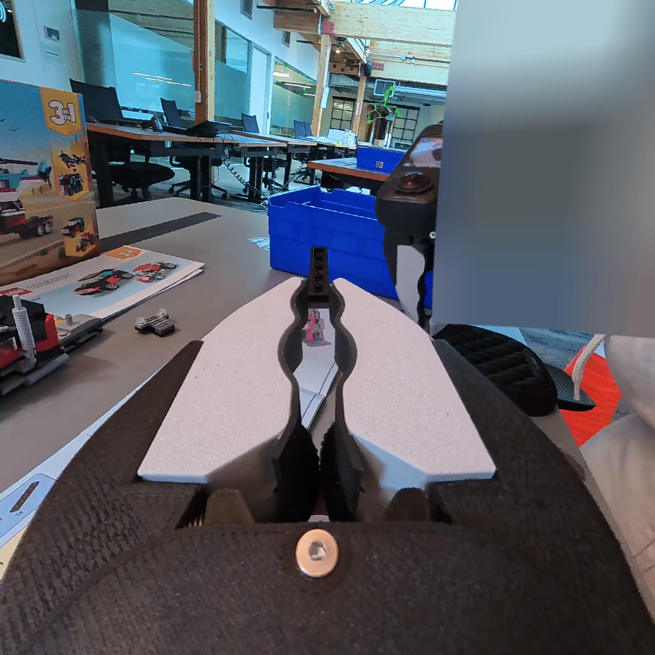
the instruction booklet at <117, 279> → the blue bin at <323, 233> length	0.257m.
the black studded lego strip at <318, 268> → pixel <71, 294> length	0.342m.
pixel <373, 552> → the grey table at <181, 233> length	0.649m.
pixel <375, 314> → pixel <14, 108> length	0.426m.
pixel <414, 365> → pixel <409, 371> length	0.003m.
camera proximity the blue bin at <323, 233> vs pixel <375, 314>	Pixel <375, 314>.
